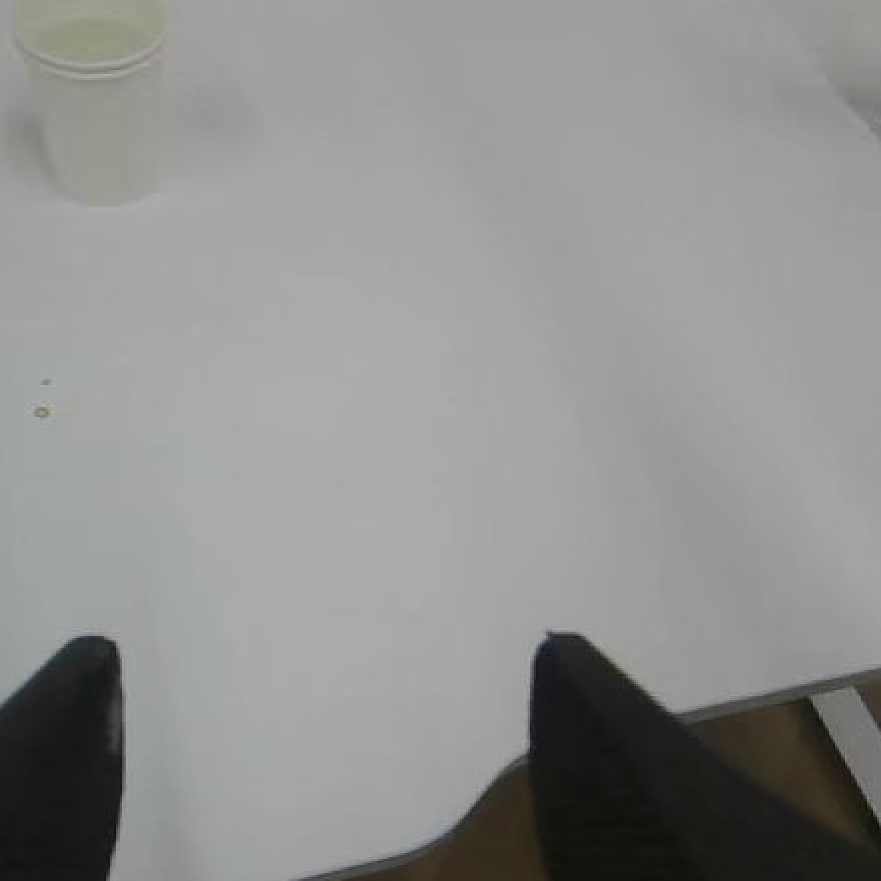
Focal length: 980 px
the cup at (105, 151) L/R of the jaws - Left
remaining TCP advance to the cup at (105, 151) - 41 centimeters
